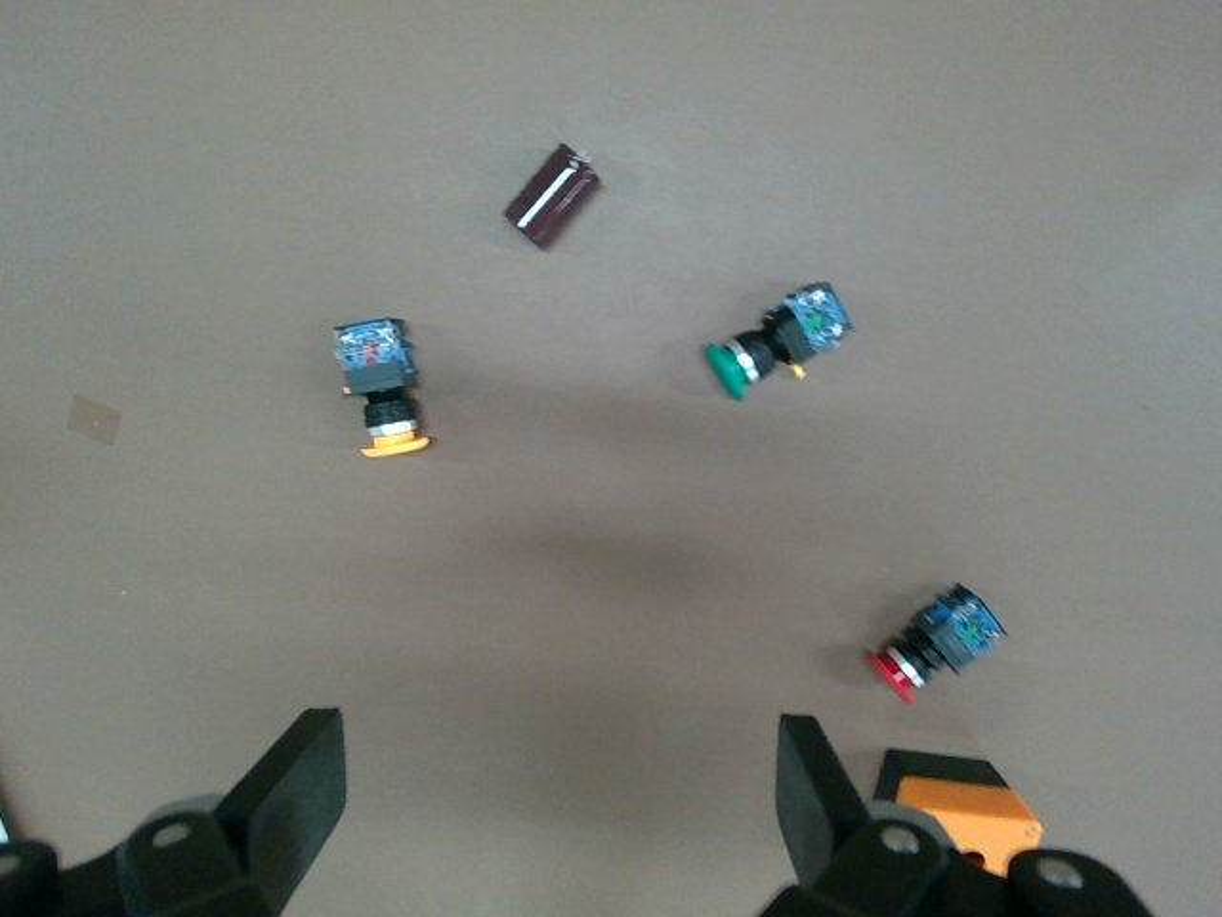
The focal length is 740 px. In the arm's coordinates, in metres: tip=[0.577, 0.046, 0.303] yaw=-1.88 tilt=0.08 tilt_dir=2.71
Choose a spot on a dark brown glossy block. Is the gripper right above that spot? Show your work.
Dark brown glossy block: pixel (541, 211)
Going straight down, the gripper lands at: (598, 461)
Error right in the picture ≈ -0.029 m
Error up in the picture ≈ 0.147 m
Picture right, in the arm's axes = (cos(yaw), sin(yaw)) = (cos(-1.88), sin(-1.88)) = (-0.304, -0.953)
Picture up, in the arm's axes = (-sin(yaw), cos(yaw)) = (0.953, -0.304)
Move = error right × picture right + error up × picture up = -0.029 × (-0.304, -0.953) + 0.147 × (0.953, -0.304) = (0.149, -0.017) m
Goal = tip + move = (0.577, 0.046) + (0.149, -0.017) = (0.726, 0.029) m
Distance to move = √(0.149² + (-0.017)²) = 0.150 m
Lined up (within 0.02 m)? 0.150 ≥ 0.02, so no
